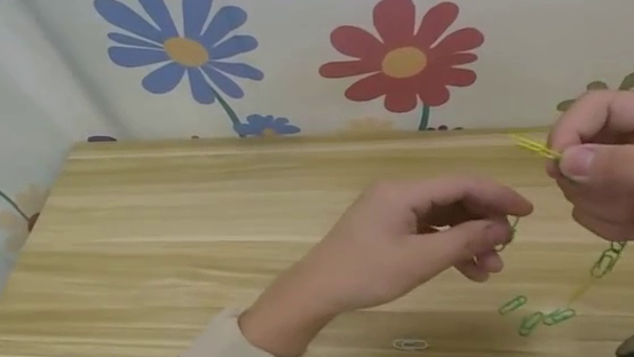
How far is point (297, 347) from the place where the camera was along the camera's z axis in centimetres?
31.2

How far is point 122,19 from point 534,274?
1.478 feet

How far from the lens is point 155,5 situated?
0.51 m

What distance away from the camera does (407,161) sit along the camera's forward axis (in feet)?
1.97

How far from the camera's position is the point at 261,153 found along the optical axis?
62.5 cm

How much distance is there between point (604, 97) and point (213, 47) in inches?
14.70

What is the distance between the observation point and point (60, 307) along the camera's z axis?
542mm

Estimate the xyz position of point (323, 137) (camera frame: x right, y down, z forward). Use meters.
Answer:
(0.007, -0.051, 0.644)

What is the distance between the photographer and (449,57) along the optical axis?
541mm

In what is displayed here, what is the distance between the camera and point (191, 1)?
49.7cm

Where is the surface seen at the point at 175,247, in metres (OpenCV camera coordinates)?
(-0.143, 0.077, 0.557)

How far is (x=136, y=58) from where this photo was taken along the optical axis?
57.0 cm

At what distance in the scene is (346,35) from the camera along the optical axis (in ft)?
1.70

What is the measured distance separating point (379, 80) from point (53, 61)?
1.101ft

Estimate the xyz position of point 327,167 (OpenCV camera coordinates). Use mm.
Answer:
(11, -12, 596)
